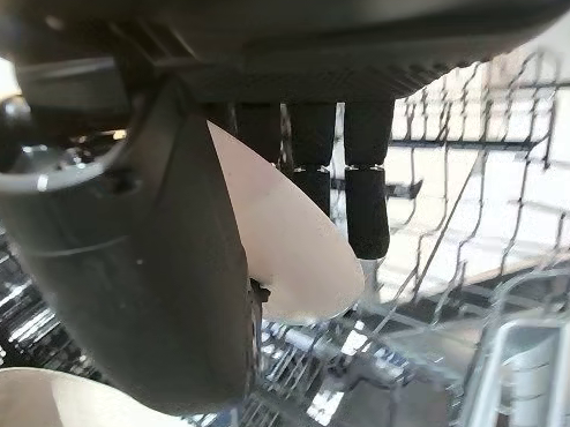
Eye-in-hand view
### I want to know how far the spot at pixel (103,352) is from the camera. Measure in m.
Around 0.065 meters.

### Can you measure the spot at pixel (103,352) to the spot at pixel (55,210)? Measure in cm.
approx 3.2 centimeters

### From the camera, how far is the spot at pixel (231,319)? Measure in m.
Looks like 0.072 meters.

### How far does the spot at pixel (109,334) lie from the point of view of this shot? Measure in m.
It's 0.062 meters away.

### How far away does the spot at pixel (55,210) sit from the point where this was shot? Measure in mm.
Around 48 millimeters.

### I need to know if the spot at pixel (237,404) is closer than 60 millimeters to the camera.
no

